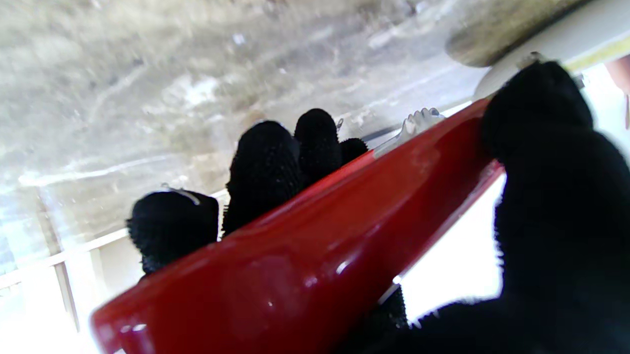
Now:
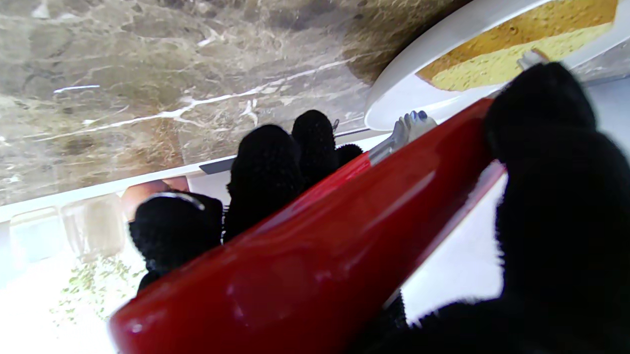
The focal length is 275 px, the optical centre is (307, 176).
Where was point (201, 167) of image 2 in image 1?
hidden
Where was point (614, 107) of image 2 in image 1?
out of view
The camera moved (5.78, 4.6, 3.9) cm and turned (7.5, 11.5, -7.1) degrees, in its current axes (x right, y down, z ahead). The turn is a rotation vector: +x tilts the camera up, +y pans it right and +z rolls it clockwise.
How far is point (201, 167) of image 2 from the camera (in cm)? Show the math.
In image 1: hidden, so can't triangulate
Depth by eye: about 44.3 cm
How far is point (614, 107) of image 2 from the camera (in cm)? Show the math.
In image 1: out of view, so can't triangulate
Depth by eye: about 75.2 cm
